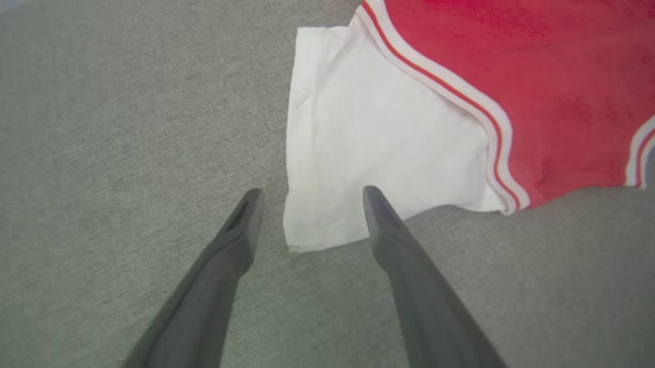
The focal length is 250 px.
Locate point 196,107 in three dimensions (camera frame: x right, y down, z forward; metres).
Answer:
(-0.079, -0.042, 0.153)

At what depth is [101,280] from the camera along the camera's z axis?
0.406 feet

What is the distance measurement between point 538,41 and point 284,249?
8.00 inches

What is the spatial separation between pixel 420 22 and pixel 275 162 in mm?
128

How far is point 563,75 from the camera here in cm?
14.3

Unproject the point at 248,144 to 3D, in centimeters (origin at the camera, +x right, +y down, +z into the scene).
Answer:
(-4.5, -1.8, 14.5)

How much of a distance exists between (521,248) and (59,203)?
0.261 meters

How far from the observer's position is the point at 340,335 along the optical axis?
12.1 centimetres

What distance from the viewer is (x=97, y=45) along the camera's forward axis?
0.174 meters

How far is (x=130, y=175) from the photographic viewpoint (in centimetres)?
14.0

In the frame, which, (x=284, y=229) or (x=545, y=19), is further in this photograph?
(x=545, y=19)

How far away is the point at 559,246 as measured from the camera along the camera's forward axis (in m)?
0.136

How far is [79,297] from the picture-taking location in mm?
121

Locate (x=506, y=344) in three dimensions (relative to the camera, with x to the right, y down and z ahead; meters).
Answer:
(0.093, 0.088, 0.124)

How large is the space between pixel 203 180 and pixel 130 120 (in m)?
0.065

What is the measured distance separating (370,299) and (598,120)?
17.0 centimetres

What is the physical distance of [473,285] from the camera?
0.129m

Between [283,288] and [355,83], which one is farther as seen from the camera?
[355,83]

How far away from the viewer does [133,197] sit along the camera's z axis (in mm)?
136

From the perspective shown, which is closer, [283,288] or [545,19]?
[283,288]

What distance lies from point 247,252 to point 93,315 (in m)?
0.108
